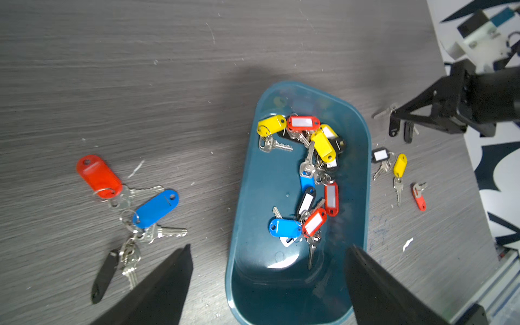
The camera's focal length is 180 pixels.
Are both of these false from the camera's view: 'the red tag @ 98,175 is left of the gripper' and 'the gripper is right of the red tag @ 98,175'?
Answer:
no
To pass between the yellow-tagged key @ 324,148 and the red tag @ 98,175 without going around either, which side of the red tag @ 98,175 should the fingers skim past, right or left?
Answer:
right
